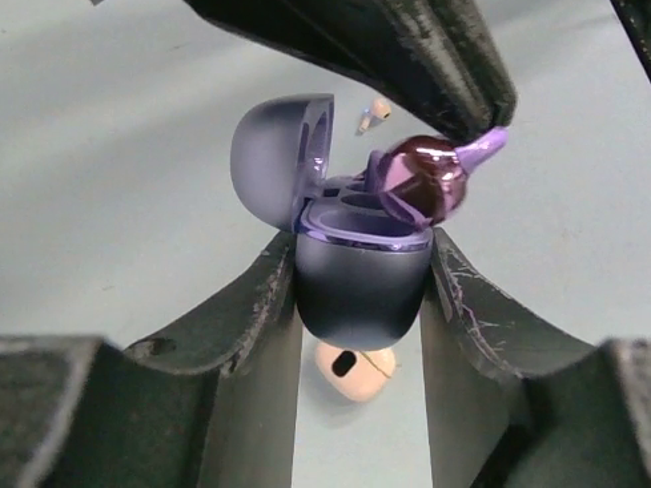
Prompt: Turn this picture upside down. Is the lavender earbud at 418,174 then on the right or left of the lid?
A) right
B) left
Response: B) left

Prompt: Quick one: tapping the lid to move it farther from the lavender earbud at 418,174. left or right side, as seen in the image?
A) left
B) right
Response: B) right

